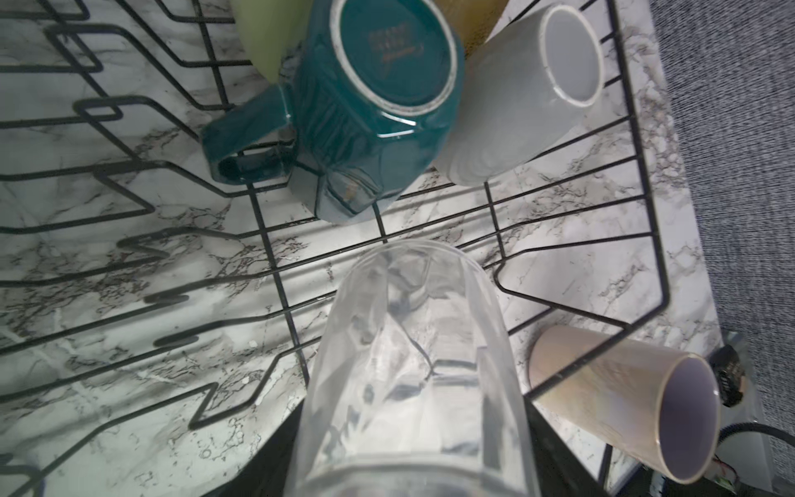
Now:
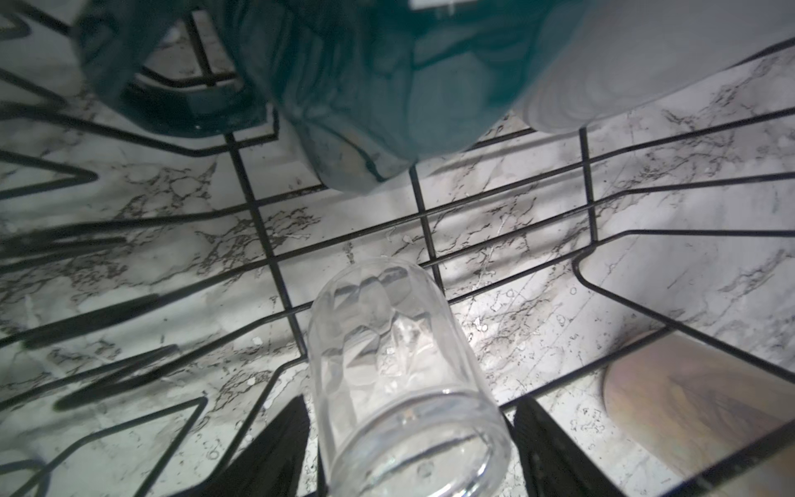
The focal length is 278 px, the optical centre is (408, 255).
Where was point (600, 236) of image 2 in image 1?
[508, 254]
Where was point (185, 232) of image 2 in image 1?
[201, 255]
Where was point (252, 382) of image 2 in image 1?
[246, 380]
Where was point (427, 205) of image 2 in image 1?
[387, 232]
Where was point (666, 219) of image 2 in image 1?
[552, 243]
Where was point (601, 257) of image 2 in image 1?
[514, 272]
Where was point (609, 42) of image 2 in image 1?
[482, 137]
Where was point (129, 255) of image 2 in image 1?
[152, 274]
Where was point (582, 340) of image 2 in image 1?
[508, 336]
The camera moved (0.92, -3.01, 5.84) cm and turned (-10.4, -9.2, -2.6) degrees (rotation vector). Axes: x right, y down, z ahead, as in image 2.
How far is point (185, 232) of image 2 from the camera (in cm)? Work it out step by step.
Match in image 1: (201, 255)
Lens distortion: small
Without the rotation = (201, 255) rotated by (10.4, 9.2, 2.6) degrees = (262, 199)
Shift in x = 262 - 185 = 77 px
Pixels from centre = 262 - 408 = -146 px
Depth = (focal length * move right - pixels from centre * move ahead) / shift = (278 * 0.92 - (-146) * 5.84) / 77 = (255.76 - (-852.64)) / 77 = 1108.4 / 77 = 14.4 cm
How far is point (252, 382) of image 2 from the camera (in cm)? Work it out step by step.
Match in image 1: (246, 380)
Lens distortion: small, but non-square pixels can throw off triangulation
Depth ≈ 16.5 cm
